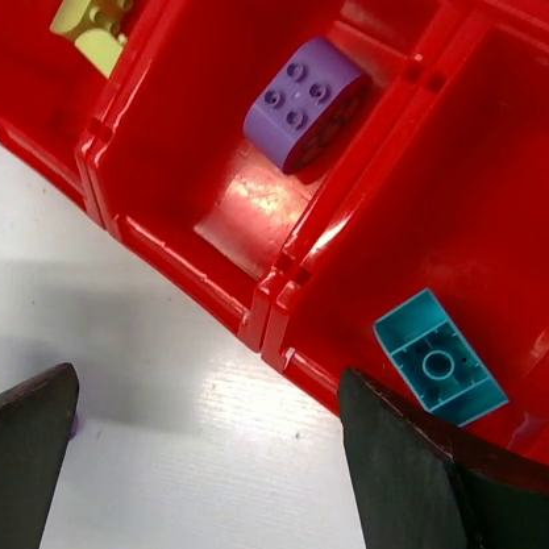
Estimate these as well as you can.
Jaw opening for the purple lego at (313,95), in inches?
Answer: Maybe 2.3 inches.
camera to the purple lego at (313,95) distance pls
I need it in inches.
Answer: It's about 9.7 inches away.
